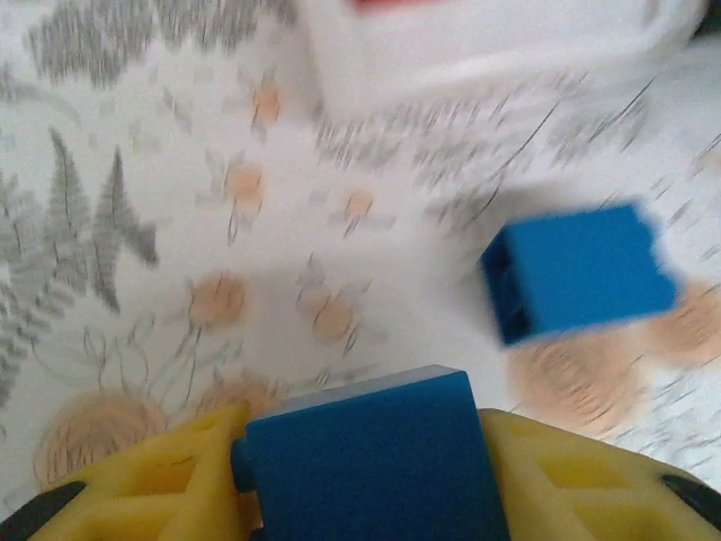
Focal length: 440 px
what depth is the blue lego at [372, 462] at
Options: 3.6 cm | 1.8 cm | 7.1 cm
7.1 cm
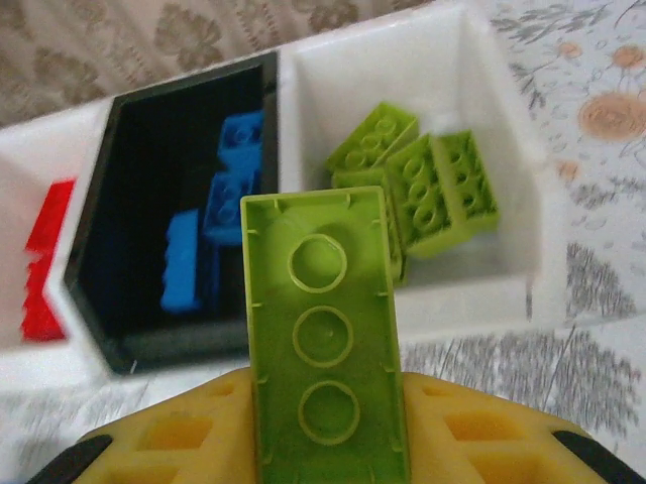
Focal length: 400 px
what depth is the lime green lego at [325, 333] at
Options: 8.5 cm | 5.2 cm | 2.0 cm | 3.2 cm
8.5 cm
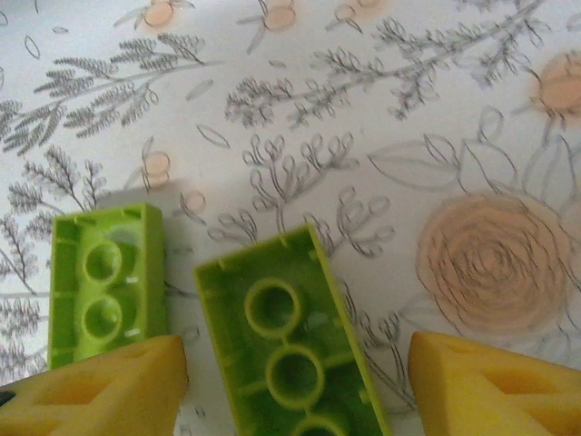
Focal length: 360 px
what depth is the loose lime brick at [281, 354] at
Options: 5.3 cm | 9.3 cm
9.3 cm
